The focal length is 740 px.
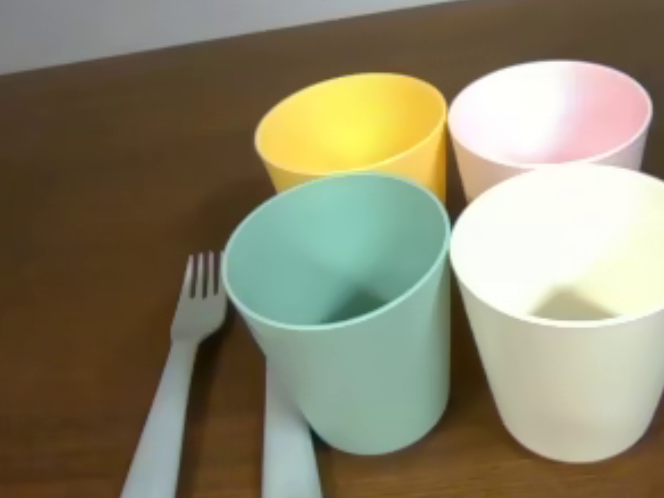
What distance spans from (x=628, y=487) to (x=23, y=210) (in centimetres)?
38.9

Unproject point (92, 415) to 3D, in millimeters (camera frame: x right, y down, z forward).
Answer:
(-103, 72, 328)

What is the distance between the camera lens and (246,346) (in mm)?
338

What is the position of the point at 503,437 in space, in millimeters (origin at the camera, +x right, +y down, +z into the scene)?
(65, 71, 268)

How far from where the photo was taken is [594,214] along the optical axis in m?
0.249

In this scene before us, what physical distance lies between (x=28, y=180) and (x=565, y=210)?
379 mm

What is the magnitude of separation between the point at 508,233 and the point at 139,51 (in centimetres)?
47.0

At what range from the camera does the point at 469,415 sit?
0.281 m

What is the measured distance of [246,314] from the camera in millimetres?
227

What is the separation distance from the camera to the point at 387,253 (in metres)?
0.283

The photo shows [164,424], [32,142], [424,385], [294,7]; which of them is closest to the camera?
[424,385]

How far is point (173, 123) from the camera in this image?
1.727 feet

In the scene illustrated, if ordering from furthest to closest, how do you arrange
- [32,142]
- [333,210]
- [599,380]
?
[32,142], [333,210], [599,380]

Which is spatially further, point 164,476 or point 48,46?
point 48,46

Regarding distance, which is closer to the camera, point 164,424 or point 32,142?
point 164,424

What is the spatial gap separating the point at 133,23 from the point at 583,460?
51.6cm

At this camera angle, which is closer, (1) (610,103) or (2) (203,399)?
(1) (610,103)

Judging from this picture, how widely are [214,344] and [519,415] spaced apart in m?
0.155

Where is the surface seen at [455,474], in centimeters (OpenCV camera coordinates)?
(4.5, 8.2, 26.1)

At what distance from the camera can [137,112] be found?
55.4cm

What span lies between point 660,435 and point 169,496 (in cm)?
18.3

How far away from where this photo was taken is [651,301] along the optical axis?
245mm

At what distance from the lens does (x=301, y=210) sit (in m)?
0.271
